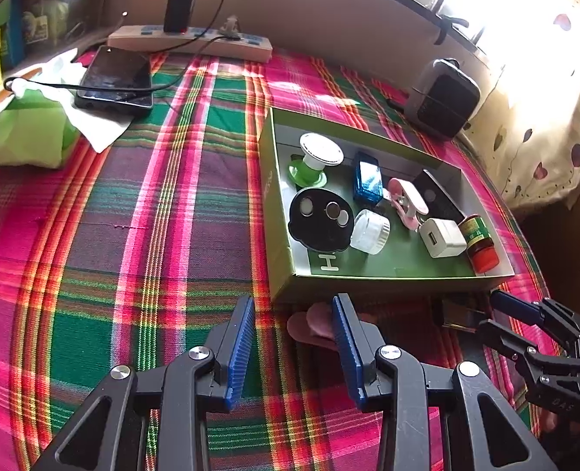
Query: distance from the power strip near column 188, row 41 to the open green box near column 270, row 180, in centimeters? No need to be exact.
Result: 29 cm
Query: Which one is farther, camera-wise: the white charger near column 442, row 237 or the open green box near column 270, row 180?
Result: the white charger
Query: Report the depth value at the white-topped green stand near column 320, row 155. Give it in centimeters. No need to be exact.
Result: 18 cm
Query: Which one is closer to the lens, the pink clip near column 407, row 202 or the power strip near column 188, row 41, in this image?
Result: the pink clip
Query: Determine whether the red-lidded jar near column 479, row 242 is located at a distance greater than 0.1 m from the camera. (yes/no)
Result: yes
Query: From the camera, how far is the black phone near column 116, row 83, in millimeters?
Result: 183 mm
